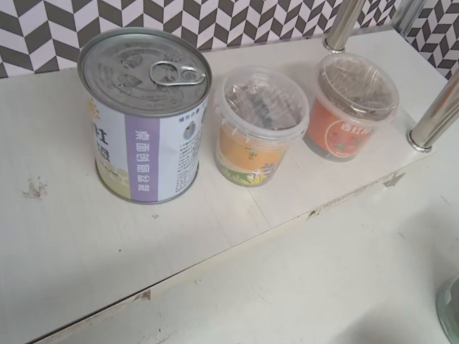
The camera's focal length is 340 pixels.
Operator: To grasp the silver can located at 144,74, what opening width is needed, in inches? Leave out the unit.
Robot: 2.6
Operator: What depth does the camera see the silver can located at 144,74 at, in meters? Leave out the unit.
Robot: 0.200
